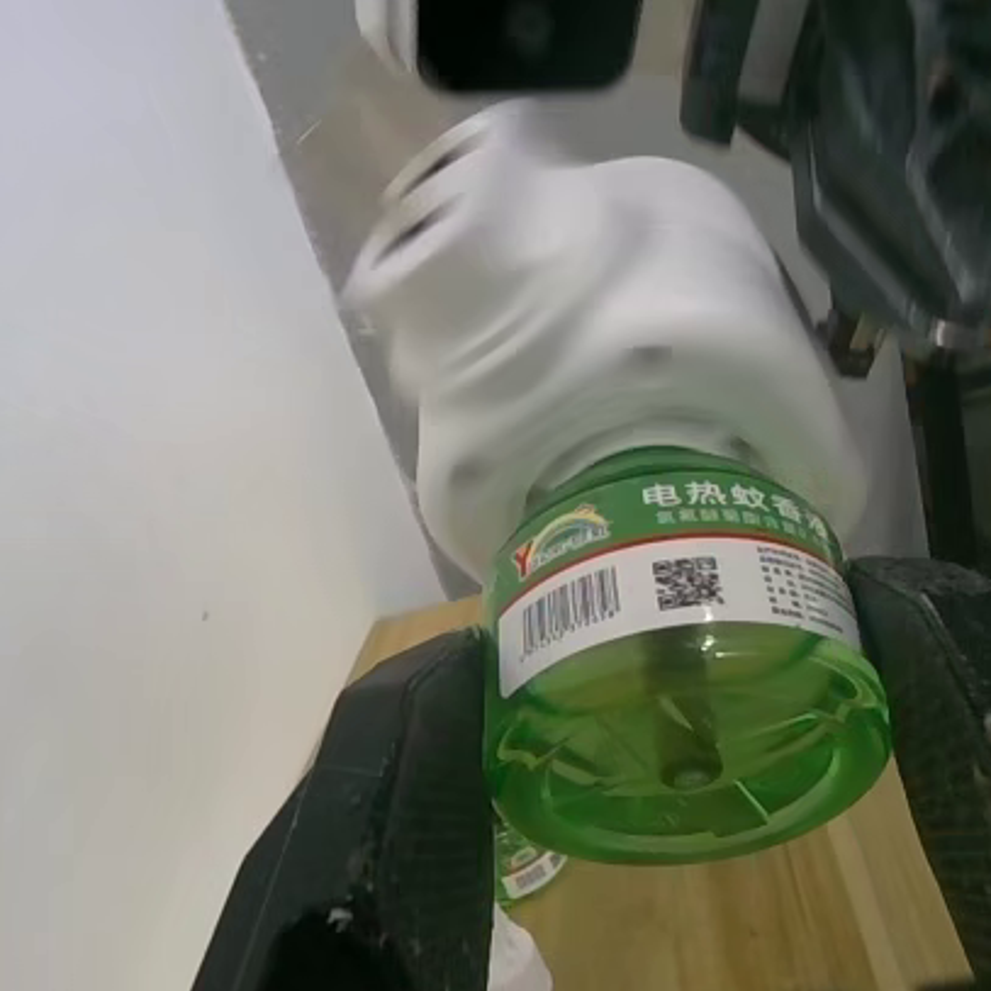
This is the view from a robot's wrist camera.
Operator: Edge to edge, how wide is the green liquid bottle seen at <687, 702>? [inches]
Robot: 1.4
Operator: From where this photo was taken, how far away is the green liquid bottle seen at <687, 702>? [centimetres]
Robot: 9.0
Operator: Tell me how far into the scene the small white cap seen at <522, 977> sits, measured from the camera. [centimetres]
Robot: 30.9
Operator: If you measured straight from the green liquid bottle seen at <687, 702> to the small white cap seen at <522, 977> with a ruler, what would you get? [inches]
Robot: 9.8
